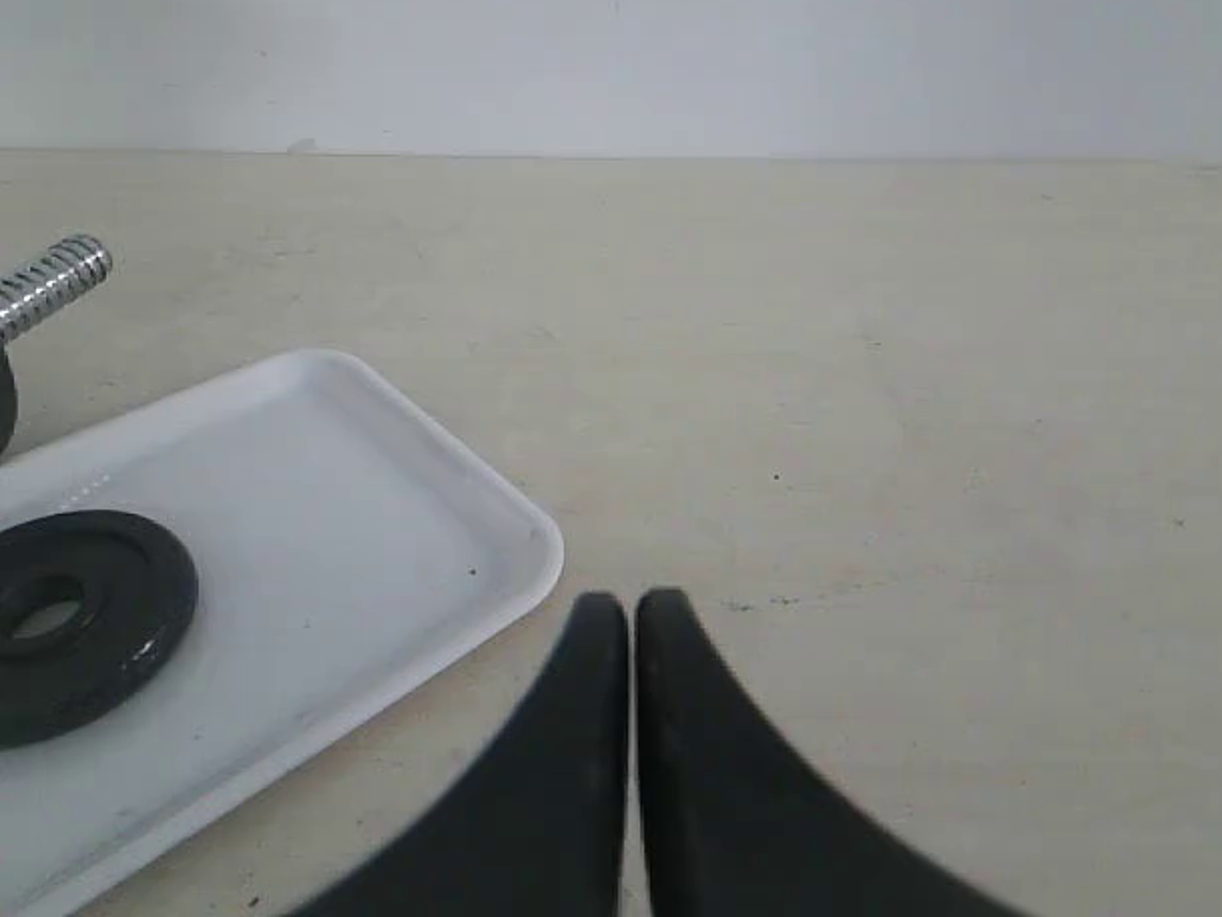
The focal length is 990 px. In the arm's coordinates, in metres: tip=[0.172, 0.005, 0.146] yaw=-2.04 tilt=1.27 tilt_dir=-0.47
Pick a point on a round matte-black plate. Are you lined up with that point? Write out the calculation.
Round matte-black plate: pixel (107, 576)
Spot straight below the gripper: below the image
Error right in the image ~ -0.169 m
Error up in the image ~ 0.147 m
Image right, in the arm's axes = (cos(yaw), sin(yaw)) = (cos(-2.04), sin(-2.04)) = (-0.452, -0.892)
Image up, in the arm's axes = (-sin(yaw), cos(yaw)) = (0.892, -0.452)
Move = error right * image right + error up * image up = -0.169 * (-0.452, -0.892) + 0.147 * (0.892, -0.452) = (0.208, 0.084) m
Target = tip + move = (0.172, 0.005) + (0.208, 0.084) = (0.380, 0.089) m
Length of the move = sqrt(0.208**2 + 0.084**2) = 0.224 m
Lined up (within 0.02 m)? 0.224 >= 0.02, so no
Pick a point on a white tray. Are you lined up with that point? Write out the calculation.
White tray: pixel (362, 550)
Spot straight below the gripper: below the image
Error right in the image ~ -0.098 m
Error up in the image ~ 0.179 m
Image right, in the arm's axes = (cos(yaw), sin(yaw)) = (cos(-2.04), sin(-2.04)) = (-0.452, -0.892)
Image up, in the arm's axes = (-sin(yaw), cos(yaw)) = (0.892, -0.452)
Move = error right * image right + error up * image up = -0.098 * (-0.452, -0.892) + 0.179 * (0.892, -0.452) = (0.204, 0.007) m
Target = tip + move = (0.172, 0.005) + (0.204, 0.007) = (0.376, 0.012) m
Length of the move = sqrt(0.204**2 + 0.007**2) = 0.204 m
Lined up (within 0.02 m)? 0.204 >= 0.02, so no
